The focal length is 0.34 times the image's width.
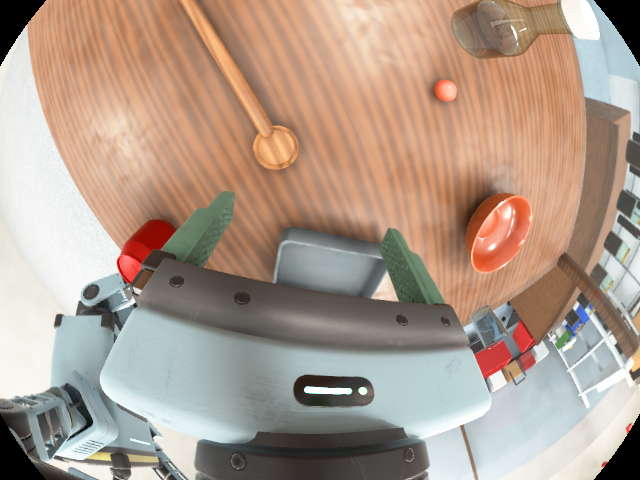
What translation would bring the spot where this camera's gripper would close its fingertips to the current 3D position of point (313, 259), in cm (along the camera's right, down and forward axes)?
(-0.1, 3.3, 7.8)

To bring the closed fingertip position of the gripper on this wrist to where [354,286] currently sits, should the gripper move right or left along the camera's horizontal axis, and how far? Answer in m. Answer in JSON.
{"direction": "right", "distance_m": 0.047}

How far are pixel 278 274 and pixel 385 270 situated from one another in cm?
11.4

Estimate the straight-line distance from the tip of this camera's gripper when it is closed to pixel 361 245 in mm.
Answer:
75

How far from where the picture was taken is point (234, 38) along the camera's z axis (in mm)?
112

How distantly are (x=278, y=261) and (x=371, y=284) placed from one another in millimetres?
108

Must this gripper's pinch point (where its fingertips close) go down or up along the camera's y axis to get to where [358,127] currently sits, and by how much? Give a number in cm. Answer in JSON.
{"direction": "up", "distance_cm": 8.0}

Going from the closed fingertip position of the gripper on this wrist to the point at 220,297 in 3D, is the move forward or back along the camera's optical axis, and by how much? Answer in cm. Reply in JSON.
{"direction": "back", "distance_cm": 9.7}

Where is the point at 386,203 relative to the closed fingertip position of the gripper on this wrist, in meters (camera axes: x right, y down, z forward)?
(0.070, -0.022, 0.050)

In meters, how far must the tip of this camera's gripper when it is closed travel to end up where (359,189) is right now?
0.067

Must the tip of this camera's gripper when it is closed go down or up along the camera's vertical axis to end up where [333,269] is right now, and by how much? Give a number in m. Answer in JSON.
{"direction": "down", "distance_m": 0.045}

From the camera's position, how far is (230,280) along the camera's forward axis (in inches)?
2.40

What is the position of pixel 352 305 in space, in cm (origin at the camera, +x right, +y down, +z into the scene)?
(1.0, 2.1, 6.6)

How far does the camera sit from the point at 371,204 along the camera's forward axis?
202 millimetres

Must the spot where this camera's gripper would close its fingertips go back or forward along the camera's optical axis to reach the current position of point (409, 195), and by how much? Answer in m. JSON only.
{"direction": "forward", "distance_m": 0.046}

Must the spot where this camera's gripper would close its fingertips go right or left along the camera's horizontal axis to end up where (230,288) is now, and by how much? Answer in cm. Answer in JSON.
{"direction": "left", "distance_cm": 2.0}

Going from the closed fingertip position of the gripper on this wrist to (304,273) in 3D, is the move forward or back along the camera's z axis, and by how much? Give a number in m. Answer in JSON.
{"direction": "forward", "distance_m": 0.088}

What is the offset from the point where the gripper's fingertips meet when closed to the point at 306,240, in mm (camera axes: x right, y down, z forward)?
(-6, 13, 39)

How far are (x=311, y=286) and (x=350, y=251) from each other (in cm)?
7.8

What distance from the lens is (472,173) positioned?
186mm
